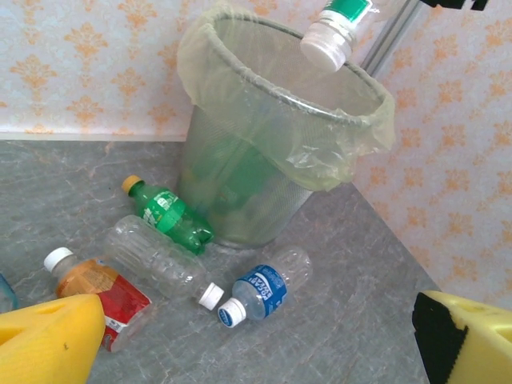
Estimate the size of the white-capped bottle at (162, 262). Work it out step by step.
Physical size ≈ 16.4 cm
Edges: (110, 229), (219, 300)
Size in pixels = √((219 − 110)² + (300 − 229)²) = 130 px
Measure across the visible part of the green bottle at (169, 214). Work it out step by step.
Physical size ≈ 16.1 cm
Edges: (125, 180), (206, 243)
Size in pixels = √((206 − 125)² + (243 − 180)²) = 103 px
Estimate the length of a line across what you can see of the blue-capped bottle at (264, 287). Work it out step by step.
Physical size ≈ 6.0 cm
Edges: (251, 269), (278, 306)
Size in pixels = √((278 − 251)² + (306 − 269)²) = 46 px
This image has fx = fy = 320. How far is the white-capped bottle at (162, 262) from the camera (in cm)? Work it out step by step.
Depth = focal length × physical size ÷ size in pixels = 320 × 16.4 ÷ 130 = 40.4 cm
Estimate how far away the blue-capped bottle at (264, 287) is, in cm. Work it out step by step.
Depth = focal length × physical size ÷ size in pixels = 320 × 6.0 ÷ 46 = 41.7 cm
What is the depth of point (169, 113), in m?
0.653
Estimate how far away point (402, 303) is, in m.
0.572
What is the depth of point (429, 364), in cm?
8.5
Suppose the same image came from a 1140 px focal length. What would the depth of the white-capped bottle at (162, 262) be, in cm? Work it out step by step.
Depth = focal length × physical size ÷ size in pixels = 1140 × 16.4 ÷ 130 = 143.8 cm
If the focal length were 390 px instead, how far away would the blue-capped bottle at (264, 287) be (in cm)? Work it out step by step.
Depth = focal length × physical size ÷ size in pixels = 390 × 6.0 ÷ 46 = 50.9 cm
